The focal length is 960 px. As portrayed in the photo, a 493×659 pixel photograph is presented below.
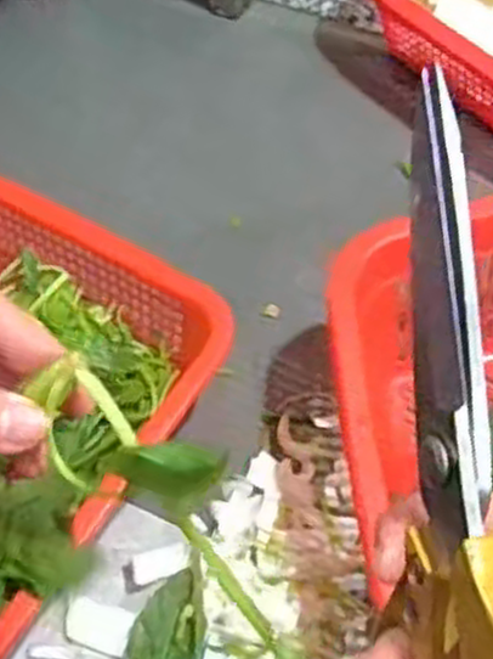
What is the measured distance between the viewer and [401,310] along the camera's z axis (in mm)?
786

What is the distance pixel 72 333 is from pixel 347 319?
23.1cm

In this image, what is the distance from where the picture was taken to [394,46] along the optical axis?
101.4 cm

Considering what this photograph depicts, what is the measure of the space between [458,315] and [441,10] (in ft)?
2.759

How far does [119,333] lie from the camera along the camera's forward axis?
2.726 feet

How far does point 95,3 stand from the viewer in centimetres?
115.0

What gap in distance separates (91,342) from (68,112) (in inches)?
20.06

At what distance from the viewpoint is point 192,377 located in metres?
0.741

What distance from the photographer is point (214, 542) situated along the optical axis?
766 millimetres

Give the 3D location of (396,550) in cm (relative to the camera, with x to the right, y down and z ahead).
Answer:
(3.9, 5.7, 24.5)

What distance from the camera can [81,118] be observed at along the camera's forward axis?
3.896 ft

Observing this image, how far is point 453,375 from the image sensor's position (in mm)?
230

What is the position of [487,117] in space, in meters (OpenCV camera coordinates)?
(0.237, -0.208, 0.928)

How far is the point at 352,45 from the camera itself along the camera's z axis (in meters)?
1.077

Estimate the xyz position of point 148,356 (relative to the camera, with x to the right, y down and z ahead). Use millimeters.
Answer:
(-83, 23, 828)

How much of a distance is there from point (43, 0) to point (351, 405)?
0.725 meters
